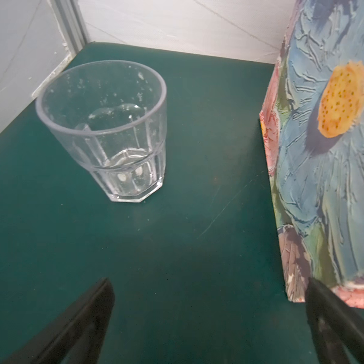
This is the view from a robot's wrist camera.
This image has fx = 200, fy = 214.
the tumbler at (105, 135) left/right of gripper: Left
